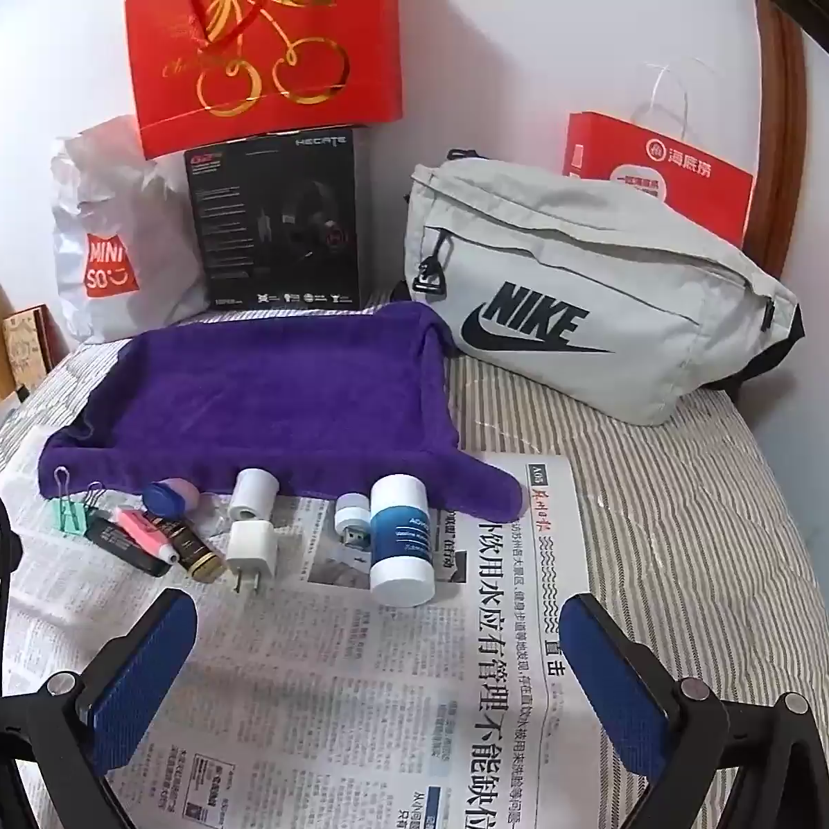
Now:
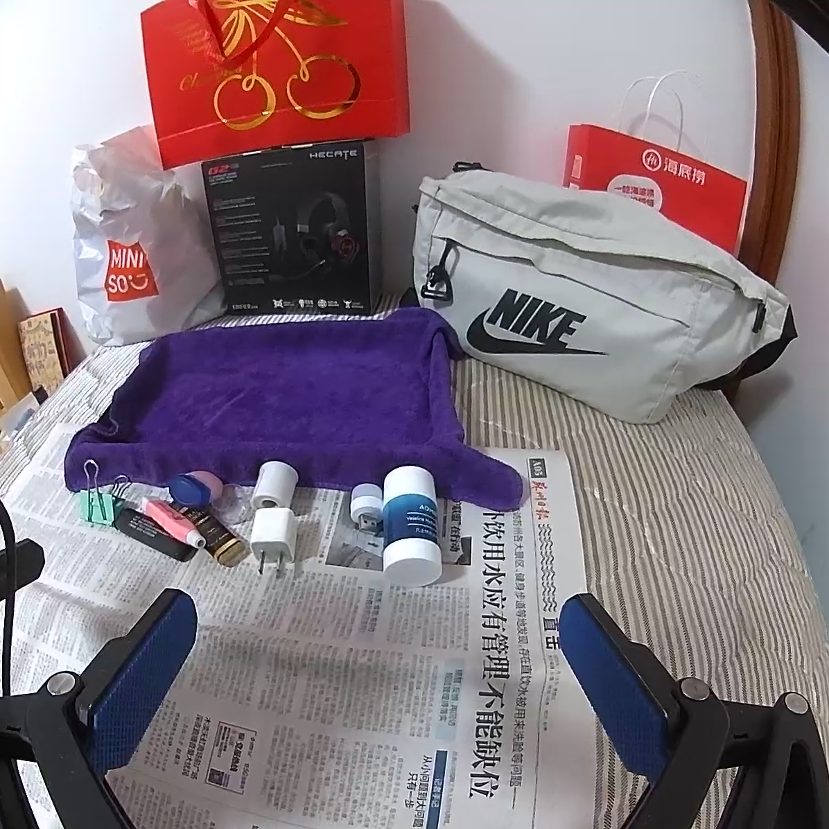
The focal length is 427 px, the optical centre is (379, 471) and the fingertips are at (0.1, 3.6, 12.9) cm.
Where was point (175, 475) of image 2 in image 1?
[148, 483]
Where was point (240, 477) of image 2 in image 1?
[218, 486]
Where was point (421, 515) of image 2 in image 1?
[411, 530]
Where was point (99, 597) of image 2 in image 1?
[70, 615]
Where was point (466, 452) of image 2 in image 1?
[461, 458]
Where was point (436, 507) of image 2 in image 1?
[428, 519]
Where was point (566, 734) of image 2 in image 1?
[568, 764]
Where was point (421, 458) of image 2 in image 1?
[411, 465]
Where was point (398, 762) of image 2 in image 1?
[388, 799]
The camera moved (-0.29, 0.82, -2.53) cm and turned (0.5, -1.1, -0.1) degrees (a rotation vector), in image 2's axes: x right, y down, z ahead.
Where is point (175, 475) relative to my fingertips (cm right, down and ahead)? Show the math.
In image 1: (148, 483)
Lens distortion: too large to triangulate
Depth ~ 32.4 cm
Right of the camera ~ -16.8 cm
Down from the camera ~ 0.4 cm
Offset = (right, down, depth) - fingertips = (-16.8, 0.4, 32.4) - (0.1, 3.6, 12.9) = (-16.9, -3.2, 19.5) cm
Between the fingers? no
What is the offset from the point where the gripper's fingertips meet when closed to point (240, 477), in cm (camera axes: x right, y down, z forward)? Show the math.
In image 1: (218, 486)
Lens distortion: too large to triangulate
Depth ~ 32.1 cm
Right of the camera ~ -10.8 cm
Down from the camera ~ 0.5 cm
Offset = (right, down, depth) - fingertips = (-10.8, 0.5, 32.1) - (0.1, 3.6, 12.9) = (-10.9, -3.1, 19.2) cm
Between the fingers? no
